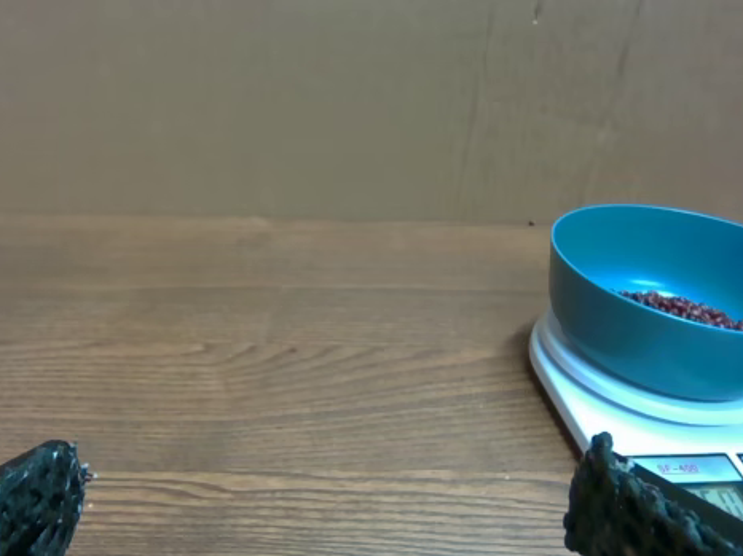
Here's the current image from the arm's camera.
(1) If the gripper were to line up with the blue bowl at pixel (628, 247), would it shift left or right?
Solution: right
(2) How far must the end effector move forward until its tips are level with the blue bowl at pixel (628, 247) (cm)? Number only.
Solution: 30.4
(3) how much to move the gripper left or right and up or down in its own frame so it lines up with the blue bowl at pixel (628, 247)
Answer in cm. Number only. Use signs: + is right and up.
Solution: 22.9, -7.6
